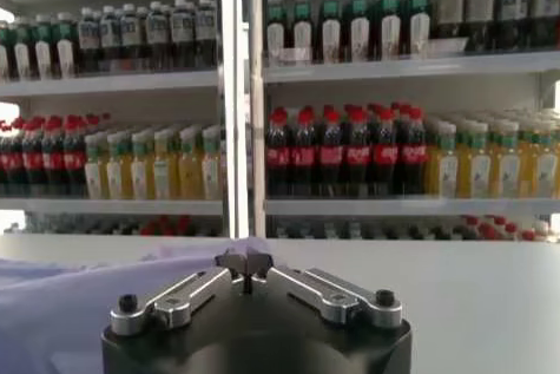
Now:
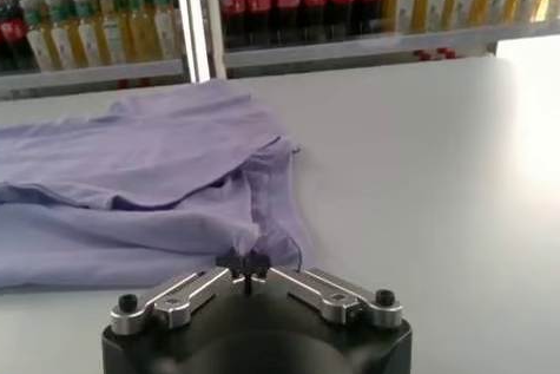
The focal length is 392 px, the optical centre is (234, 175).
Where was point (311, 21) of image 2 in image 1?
[353, 178]
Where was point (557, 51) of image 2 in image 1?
out of view
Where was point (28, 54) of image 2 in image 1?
[83, 183]
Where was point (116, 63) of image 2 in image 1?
[160, 198]
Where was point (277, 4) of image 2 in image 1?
[320, 159]
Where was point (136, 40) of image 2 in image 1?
[182, 179]
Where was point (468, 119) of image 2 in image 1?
[538, 327]
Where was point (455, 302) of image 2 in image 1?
out of view
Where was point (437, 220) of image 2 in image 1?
out of view
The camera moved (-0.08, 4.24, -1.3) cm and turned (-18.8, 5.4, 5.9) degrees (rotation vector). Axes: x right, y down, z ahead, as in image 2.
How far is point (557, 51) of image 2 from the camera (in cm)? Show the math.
In image 1: out of view, so can't triangulate
Depth ~ 114.5 cm
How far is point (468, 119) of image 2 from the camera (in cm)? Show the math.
In image 1: (538, 327)
Lens distortion: small
With the camera's turn undone = (538, 327) rotated by (18.8, -5.4, -5.9) degrees = (475, 161)
Parallax in y = 161 - 119 = 42 px
Pixels from centre = 161 - 175 = -14 px
Depth = (focal length * move down - pixels from centre * move ahead) / parallax = (392 * 4.24 - (-14) * (-1.3)) / 42 = (1662.08 - 18.2) / 42 = 1643.88 / 42 = 39.1 cm
